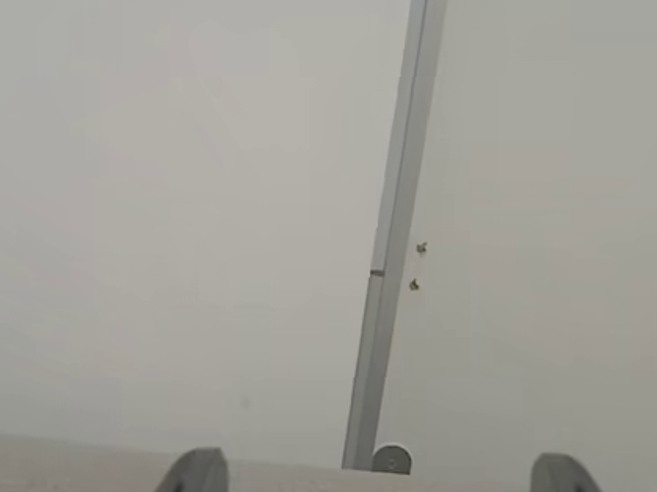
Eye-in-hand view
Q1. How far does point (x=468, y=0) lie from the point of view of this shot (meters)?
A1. Around 0.706 m

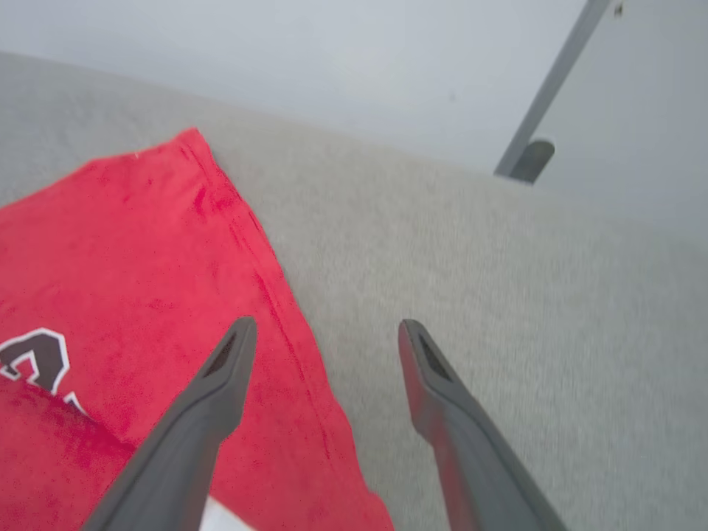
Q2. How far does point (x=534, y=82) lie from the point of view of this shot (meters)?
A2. Around 0.471 m

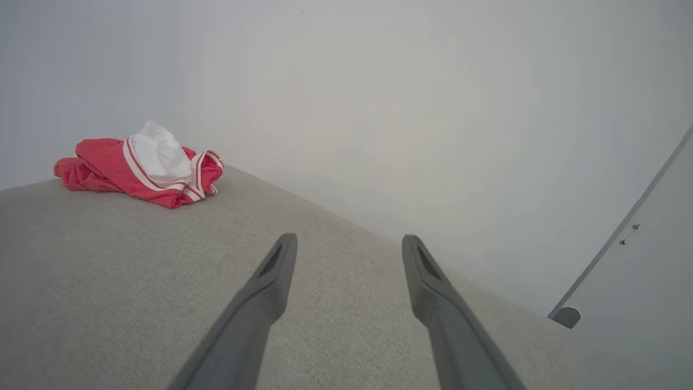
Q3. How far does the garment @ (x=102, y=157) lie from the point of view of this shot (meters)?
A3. Around 0.393 m

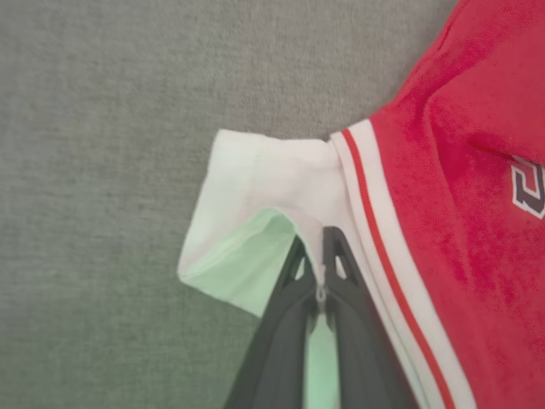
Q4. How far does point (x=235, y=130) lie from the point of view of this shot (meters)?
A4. Around 0.134 m

